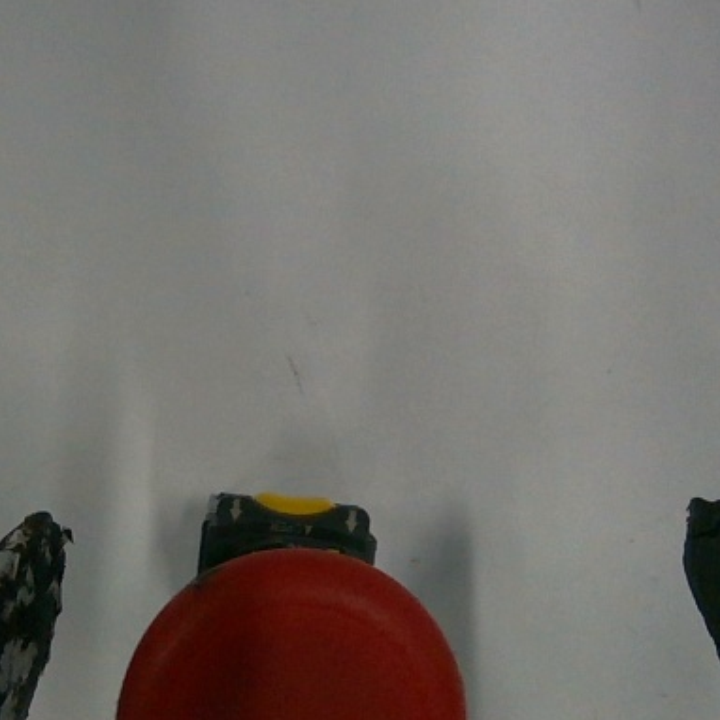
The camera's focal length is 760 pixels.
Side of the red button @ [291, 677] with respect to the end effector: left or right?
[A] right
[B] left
[B] left

